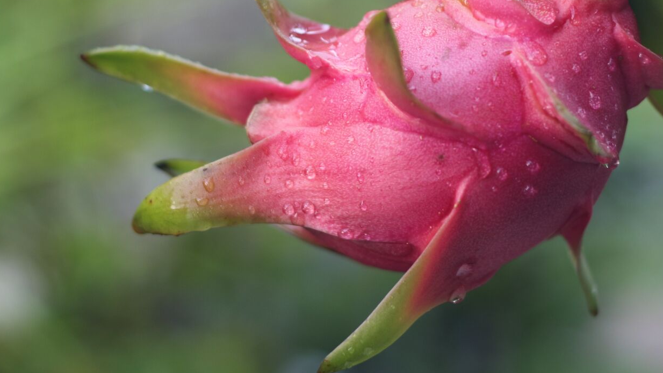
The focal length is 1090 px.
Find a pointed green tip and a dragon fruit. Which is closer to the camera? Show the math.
Pointed green tip: pixel (585, 279), depth ≈ 27.7 cm
Dragon fruit: pixel (419, 122), depth ≈ 23.4 cm
Compare the depths: 23.4 < 27.7
Closer to the camera: dragon fruit
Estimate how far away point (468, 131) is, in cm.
23.3
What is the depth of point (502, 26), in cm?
24.3
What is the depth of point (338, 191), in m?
0.24
